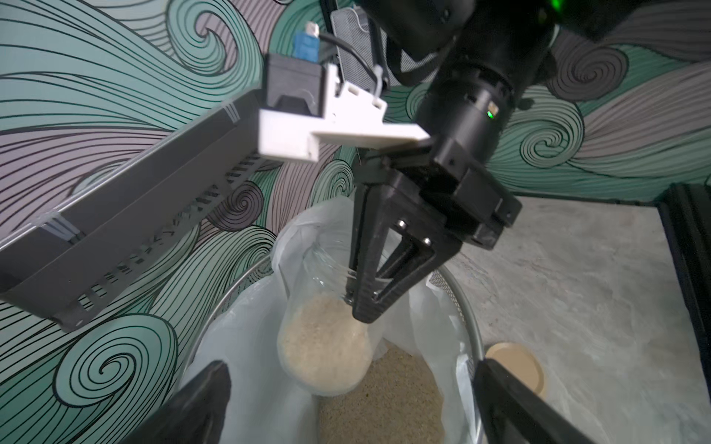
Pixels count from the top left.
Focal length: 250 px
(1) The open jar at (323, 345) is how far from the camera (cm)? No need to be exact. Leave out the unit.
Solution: 20
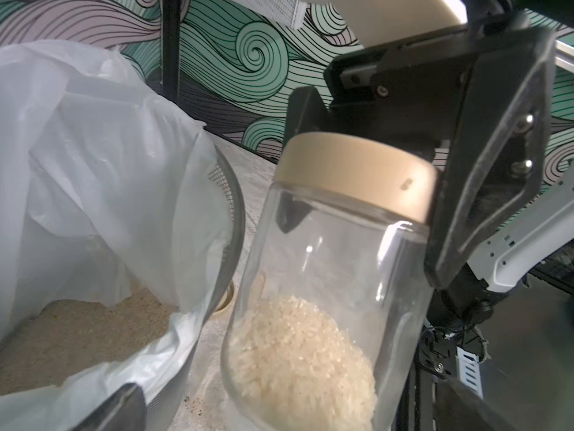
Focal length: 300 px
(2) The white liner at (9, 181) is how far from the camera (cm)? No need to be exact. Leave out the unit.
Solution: 24
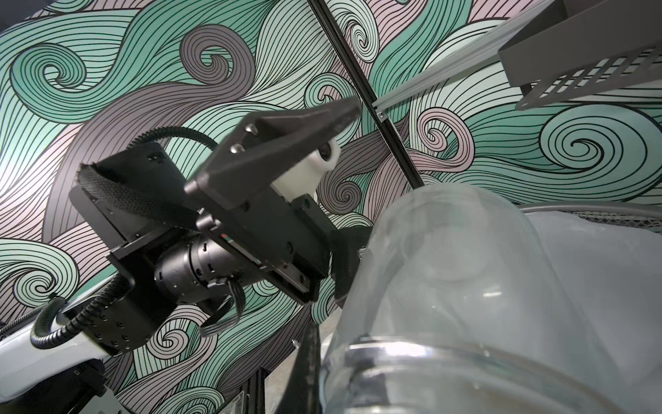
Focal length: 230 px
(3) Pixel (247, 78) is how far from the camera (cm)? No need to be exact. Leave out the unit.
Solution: 62
